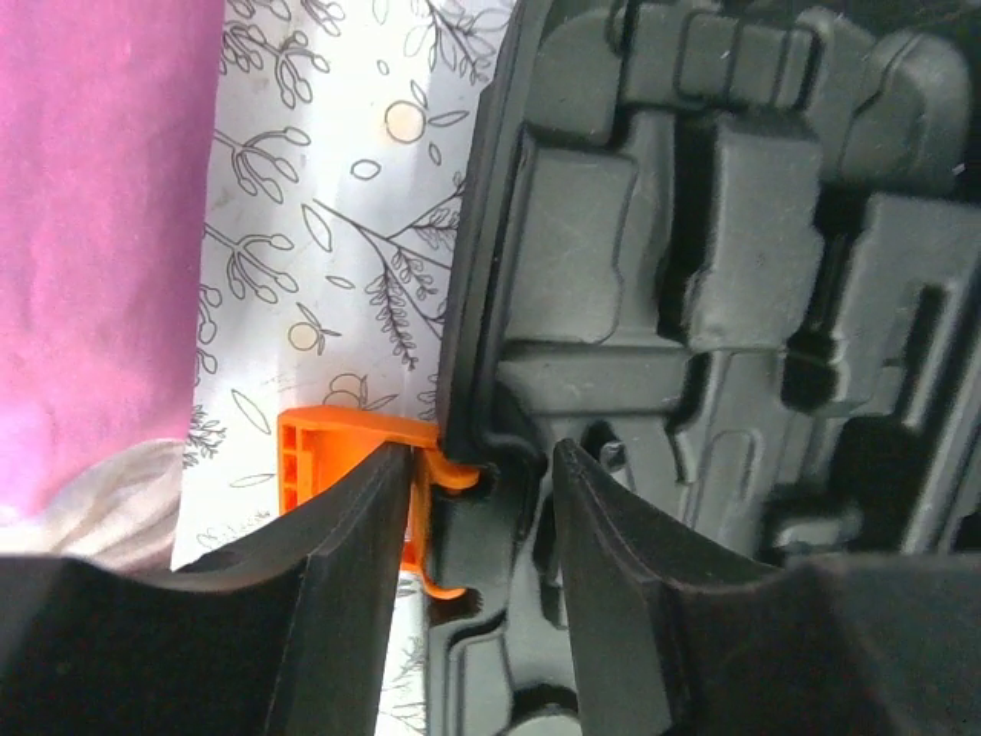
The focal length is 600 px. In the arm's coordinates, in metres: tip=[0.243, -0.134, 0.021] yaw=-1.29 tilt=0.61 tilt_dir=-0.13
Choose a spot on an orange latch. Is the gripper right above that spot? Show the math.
Orange latch: at (325, 440)
Going straight down, the gripper lands at: (478, 450)
Error right in the picture ≈ -0.036 m
Error up in the picture ≈ 0.007 m
Picture right, in the arm's axes = (cos(yaw), sin(yaw)) = (cos(-1.29), sin(-1.29)) = (0.277, -0.961)
Picture up, in the arm's axes = (-sin(yaw), cos(yaw)) = (0.961, 0.277)
Move = error right × picture right + error up × picture up = -0.036 × (0.277, -0.961) + 0.007 × (0.961, 0.277) = (-0.003, 0.037) m
Target = tip + move = (0.243, -0.134) + (-0.003, 0.037) = (0.240, -0.097) m
Distance to move = √((-0.003)² + 0.037²) = 0.037 m
Lined up (within 0.02 m)? 0.037 ≥ 0.02, so no
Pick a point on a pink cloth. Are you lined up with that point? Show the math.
Pink cloth: at (111, 80)
Going straight down, the gripper lands at: (478, 450)
Error right in the picture ≈ -0.062 m
Error up in the picture ≈ 0.079 m
Picture right, in the arm's axes = (cos(yaw), sin(yaw)) = (cos(-1.29), sin(-1.29)) = (0.277, -0.961)
Picture up, in the arm's axes = (-sin(yaw), cos(yaw)) = (0.961, 0.277)
Move = error right × picture right + error up × picture up = -0.062 × (0.277, -0.961) + 0.079 × (0.961, 0.277) = (0.059, 0.081) m
Target = tip + move = (0.243, -0.134) + (0.059, 0.081) = (0.302, -0.053) m
Distance to move = √(0.059² + 0.081²) = 0.100 m
Lined up (within 0.02 m)? 0.100 ≥ 0.02, so no
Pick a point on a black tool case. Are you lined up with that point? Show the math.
Black tool case: at (716, 279)
Going straight down, the gripper lands at: (478, 450)
Error right in the picture ≈ 0.051 m
Error up in the picture ≈ 0.044 m
Picture right, in the arm's axes = (cos(yaw), sin(yaw)) = (cos(-1.29), sin(-1.29)) = (0.277, -0.961)
Picture up, in the arm's axes = (-sin(yaw), cos(yaw)) = (0.961, 0.277)
Move = error right × picture right + error up × picture up = 0.051 × (0.277, -0.961) + 0.044 × (0.961, 0.277) = (0.056, -0.037) m
Target = tip + move = (0.243, -0.134) + (0.056, -0.037) = (0.299, -0.171) m
Distance to move = √(0.056² + (-0.037)²) = 0.067 m
Lined up (within 0.02 m)? 0.067 ≥ 0.02, so no
